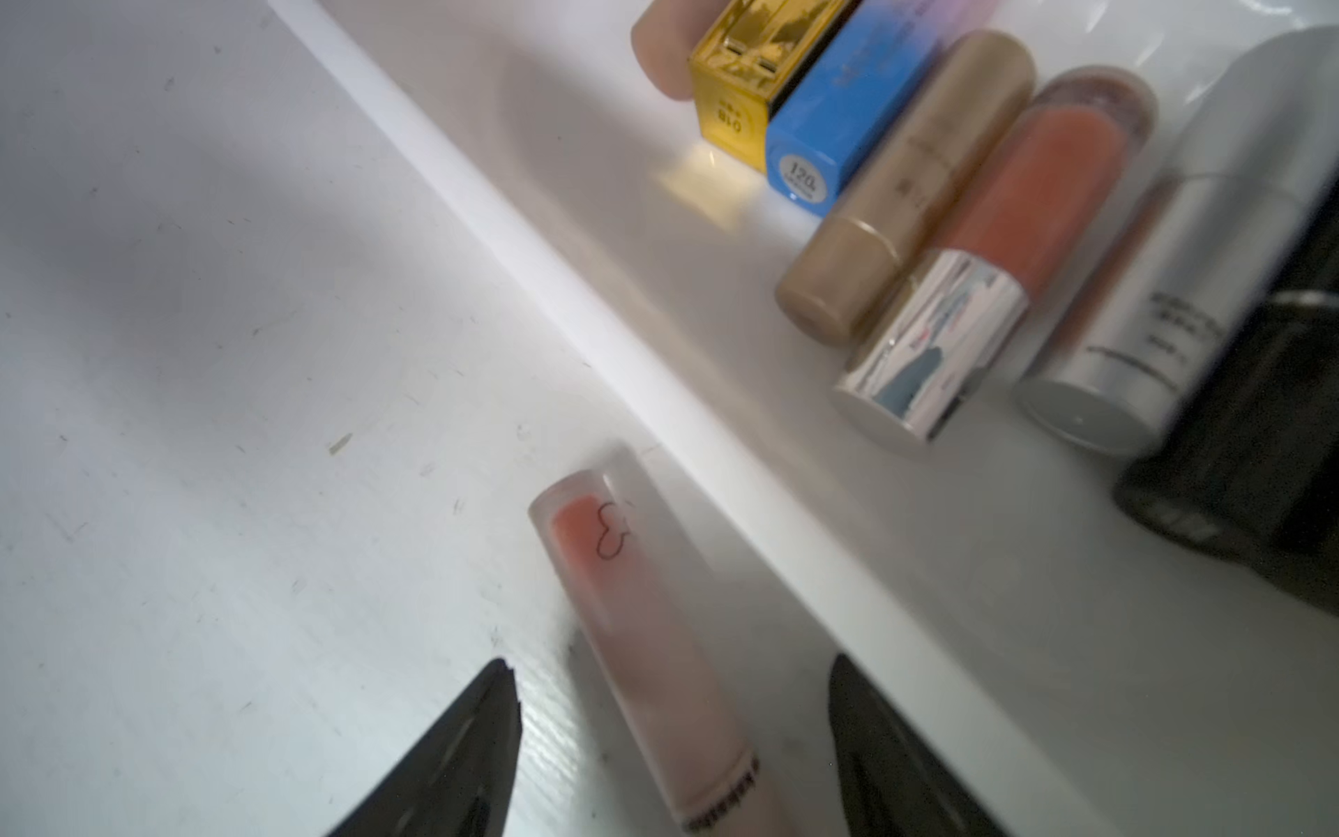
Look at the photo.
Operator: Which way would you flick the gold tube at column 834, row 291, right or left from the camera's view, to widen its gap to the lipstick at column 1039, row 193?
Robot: left
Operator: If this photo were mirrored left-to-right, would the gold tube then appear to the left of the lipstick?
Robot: no
